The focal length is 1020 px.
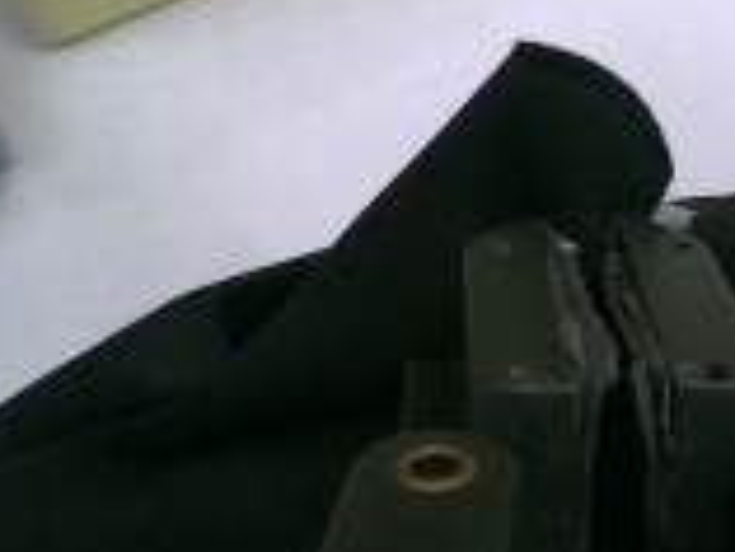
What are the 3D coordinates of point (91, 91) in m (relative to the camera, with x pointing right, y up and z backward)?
(-0.068, 0.047, -0.265)

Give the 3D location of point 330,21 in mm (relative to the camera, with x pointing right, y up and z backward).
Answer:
(-9, 68, -270)

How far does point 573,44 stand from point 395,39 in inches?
1.82

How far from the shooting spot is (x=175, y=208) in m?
0.243

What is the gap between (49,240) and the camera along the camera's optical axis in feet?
0.793

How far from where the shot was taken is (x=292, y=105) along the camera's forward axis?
0.256m

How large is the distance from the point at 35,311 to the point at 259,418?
0.123 meters

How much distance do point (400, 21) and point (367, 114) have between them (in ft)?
0.108

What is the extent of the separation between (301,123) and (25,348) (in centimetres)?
8.1

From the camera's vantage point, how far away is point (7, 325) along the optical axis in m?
0.231

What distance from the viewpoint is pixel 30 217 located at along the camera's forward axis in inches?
9.68

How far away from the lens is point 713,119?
0.239 m

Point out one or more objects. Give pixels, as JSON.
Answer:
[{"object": "black glove", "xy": [292, 376]}]

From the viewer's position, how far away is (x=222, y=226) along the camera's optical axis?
238mm

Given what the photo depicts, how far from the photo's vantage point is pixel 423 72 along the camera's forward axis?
25.7 centimetres
